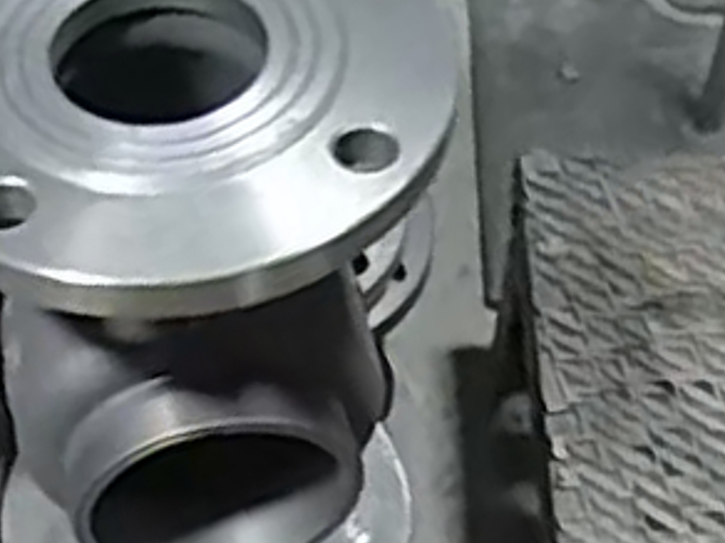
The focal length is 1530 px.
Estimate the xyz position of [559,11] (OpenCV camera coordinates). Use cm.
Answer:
(15.8, -21.1, 129.5)

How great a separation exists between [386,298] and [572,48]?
55.2cm

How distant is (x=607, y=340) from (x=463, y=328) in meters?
0.264

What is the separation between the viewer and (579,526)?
0.770 metres

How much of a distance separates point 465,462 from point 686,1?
496 mm

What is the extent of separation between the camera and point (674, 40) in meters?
1.294

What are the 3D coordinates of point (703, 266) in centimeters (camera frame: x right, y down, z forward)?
(18.9, -0.2, 88.9)

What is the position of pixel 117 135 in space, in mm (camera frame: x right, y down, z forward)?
(-70, -39, 436)

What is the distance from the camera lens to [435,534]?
3.242 ft

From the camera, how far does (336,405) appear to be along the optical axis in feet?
1.735

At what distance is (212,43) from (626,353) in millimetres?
419

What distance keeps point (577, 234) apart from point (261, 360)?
428mm

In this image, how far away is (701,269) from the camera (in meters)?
0.887

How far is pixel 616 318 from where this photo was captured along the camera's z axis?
0.863m

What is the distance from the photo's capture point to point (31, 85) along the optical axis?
1.464 feet

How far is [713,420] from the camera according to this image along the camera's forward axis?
82.2 cm

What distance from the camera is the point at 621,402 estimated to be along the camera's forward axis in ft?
2.706
